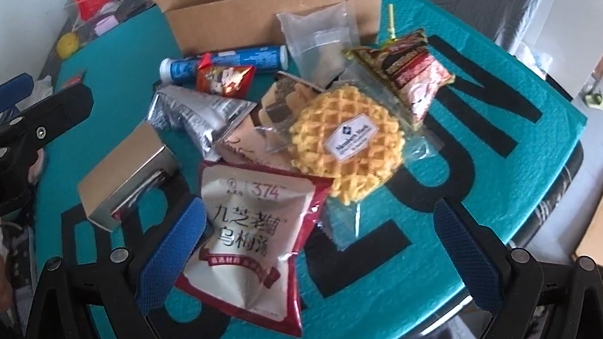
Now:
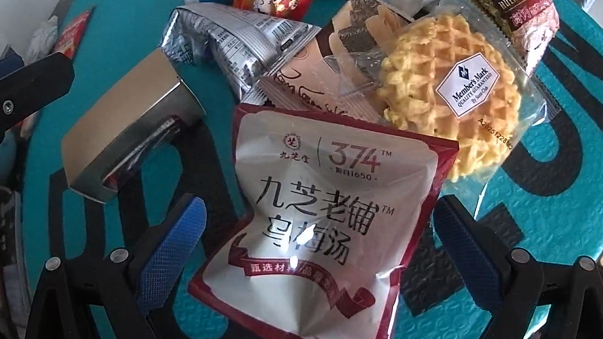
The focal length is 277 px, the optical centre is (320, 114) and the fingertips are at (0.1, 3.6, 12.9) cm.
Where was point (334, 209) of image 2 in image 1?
[259, 223]
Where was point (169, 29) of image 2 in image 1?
[153, 106]
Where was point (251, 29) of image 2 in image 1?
[208, 109]
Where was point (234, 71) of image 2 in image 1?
[198, 138]
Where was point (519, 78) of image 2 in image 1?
[404, 126]
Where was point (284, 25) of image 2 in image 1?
[230, 104]
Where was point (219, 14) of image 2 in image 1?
[186, 98]
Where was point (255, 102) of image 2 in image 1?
[213, 158]
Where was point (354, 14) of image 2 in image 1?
[277, 92]
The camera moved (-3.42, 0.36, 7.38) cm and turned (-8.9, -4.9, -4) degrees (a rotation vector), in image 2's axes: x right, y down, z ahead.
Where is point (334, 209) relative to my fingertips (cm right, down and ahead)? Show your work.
Same point in image 1: (259, 223)
Lens distortion: too large to triangulate
Depth ~ 10.3 cm
Right of the camera ~ 0.6 cm
Down from the camera ~ 3.7 cm
From the fingertips = (right, down, depth) - fingertips = (0.6, 3.7, 10.3) - (0.1, 3.6, 12.9) = (0.5, 0.1, -2.6) cm
Between the fingers? maybe
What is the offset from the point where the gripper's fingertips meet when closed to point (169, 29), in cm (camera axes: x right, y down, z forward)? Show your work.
Same point in image 1: (153, 106)
Lens distortion: too large to triangulate
Depth ~ 16.0 cm
Right of the camera ~ -10.1 cm
Down from the camera ~ -5.7 cm
From the fingertips = (right, down, depth) - fingertips = (-10.1, -5.7, 16.0) - (0.1, 3.6, 12.9) = (-10.2, -9.3, 3.1) cm
Between the fingers? no
